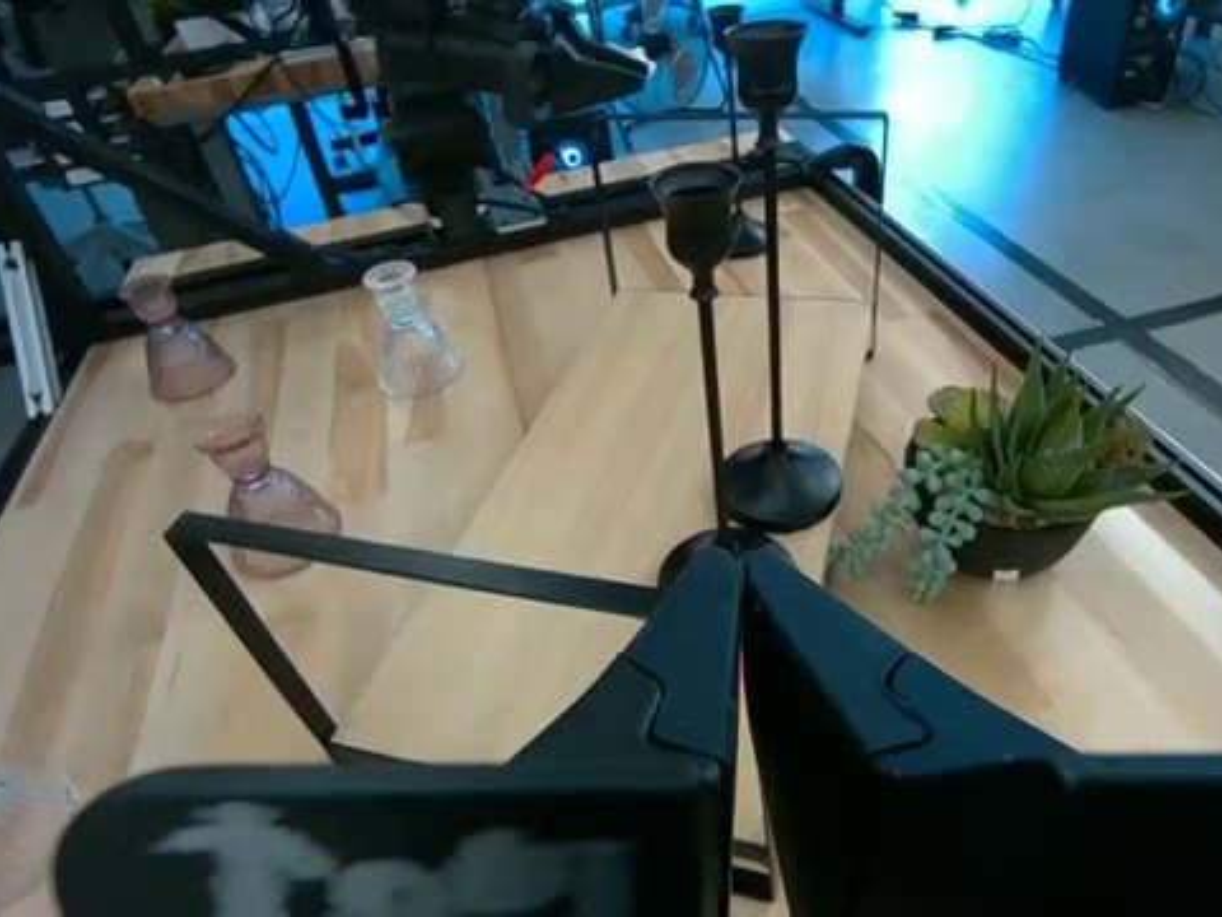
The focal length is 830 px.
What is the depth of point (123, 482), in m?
0.60
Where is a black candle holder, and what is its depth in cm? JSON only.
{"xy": [782, 472], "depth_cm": 44.4}
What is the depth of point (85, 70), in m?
1.54
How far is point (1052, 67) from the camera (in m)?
3.60
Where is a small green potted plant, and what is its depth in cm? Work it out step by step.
Position in the image: (1024, 462)
Edge pixels: (861, 525), (1143, 428)
Apparent size = √((1143 - 861)² + (525 - 428)²) = 298 px
Actual size ≈ 14.6 cm
Distance = focal length × actual size / apparent size = 830 × 14.6 / 298 = 40.7 cm
